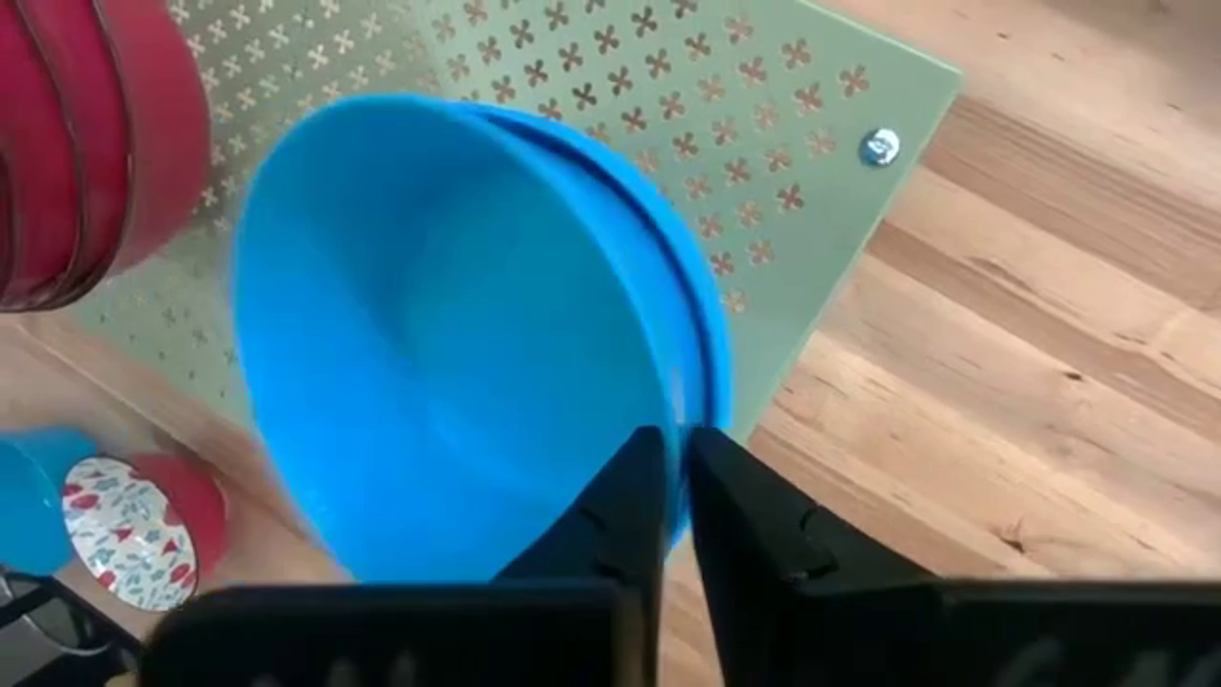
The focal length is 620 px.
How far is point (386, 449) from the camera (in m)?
0.16
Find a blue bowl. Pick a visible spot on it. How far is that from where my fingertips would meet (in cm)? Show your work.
Where the fingertips would meet: at (683, 453), depth ~ 10.9 cm
Blue bowl: at (41, 451), depth ~ 45.2 cm
Forward = object depth - fingertip depth = 45.2 - 10.9 = 34.3 cm
Right of the fingertips ~ -44.1 cm
Down from the fingertips ~ 5.8 cm
Straight-line distance = sqrt(forward**2 + right**2 + down**2) = sqrt(34.3**2 + (-44.1)**2 + 5.8**2) = 56.2 cm
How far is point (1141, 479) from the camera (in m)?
0.28
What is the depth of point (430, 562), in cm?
14.9
